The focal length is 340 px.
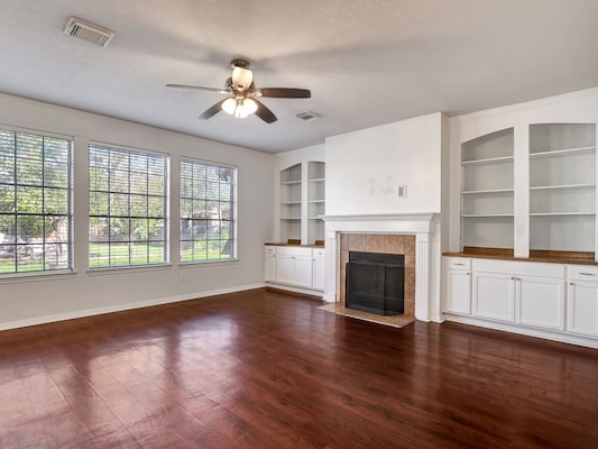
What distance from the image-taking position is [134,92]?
390cm

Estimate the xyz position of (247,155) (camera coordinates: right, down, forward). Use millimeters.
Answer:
(-1055, -1394, 6848)

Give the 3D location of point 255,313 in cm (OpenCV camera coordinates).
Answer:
(-65, 130, 498)

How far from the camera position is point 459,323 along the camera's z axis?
468 centimetres

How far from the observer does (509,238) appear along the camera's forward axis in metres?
4.81

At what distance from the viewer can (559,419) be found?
2432mm

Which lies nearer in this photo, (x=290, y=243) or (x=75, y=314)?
(x=75, y=314)

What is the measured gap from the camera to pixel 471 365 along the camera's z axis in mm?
3296

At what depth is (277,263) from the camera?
22.8 feet

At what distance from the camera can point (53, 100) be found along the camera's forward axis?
164 inches

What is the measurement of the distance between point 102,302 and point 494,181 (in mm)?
5832

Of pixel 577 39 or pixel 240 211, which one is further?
pixel 240 211

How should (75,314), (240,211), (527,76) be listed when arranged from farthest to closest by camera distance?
(240,211) > (75,314) > (527,76)

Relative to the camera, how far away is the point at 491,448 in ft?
6.85

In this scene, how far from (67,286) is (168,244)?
156 cm

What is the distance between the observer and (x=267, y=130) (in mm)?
5487

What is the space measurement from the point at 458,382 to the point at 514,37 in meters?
2.86

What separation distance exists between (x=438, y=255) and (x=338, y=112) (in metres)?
2.36

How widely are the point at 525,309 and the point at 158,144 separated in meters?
5.59

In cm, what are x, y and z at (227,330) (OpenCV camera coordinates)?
(-89, 130, 416)

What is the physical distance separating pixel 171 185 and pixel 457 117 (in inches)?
176

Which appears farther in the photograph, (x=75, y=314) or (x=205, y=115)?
(x=75, y=314)

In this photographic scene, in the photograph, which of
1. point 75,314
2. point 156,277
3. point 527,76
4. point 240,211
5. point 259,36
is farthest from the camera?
point 240,211
